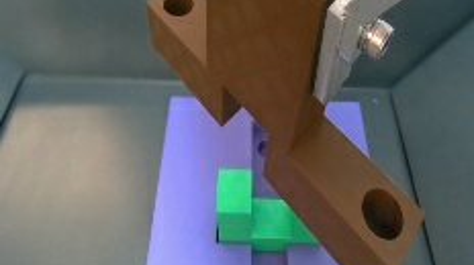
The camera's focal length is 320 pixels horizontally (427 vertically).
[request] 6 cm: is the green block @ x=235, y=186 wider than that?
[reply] No
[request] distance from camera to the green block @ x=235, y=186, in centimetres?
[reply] 27.5
